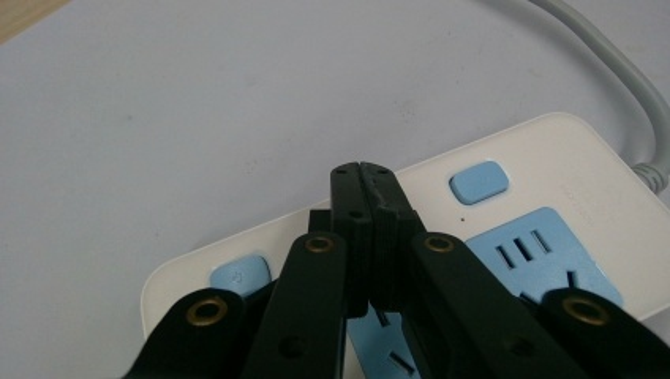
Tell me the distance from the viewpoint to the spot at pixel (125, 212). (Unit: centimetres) 15.1 cm
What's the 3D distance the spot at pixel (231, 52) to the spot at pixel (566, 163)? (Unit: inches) 6.6 in
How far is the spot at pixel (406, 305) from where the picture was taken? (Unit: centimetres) 7.9 cm
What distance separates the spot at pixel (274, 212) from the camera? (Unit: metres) 0.148 m
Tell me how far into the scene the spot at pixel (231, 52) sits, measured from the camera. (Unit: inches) 7.4 in
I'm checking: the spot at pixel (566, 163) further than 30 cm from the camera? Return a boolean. False
